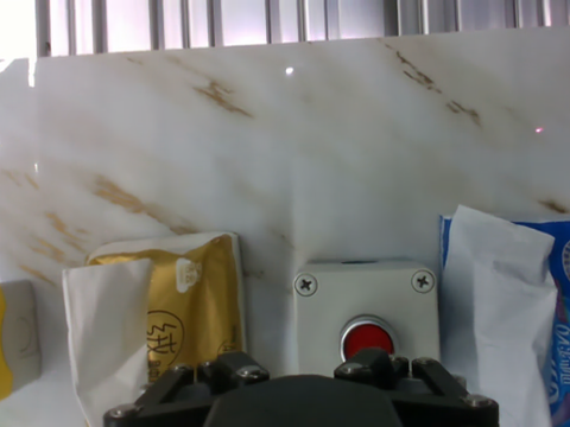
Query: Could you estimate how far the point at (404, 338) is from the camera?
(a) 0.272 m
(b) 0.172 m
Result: (a)
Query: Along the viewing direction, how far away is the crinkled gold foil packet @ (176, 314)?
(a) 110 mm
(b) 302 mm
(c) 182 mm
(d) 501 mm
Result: (b)
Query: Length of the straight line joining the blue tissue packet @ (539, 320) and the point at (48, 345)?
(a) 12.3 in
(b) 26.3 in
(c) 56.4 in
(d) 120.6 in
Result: (a)
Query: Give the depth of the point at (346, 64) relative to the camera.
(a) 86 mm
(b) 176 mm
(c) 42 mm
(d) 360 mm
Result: (d)
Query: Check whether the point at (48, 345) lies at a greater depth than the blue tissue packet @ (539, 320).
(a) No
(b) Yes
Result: (b)
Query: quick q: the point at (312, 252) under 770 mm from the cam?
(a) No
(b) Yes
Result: (b)
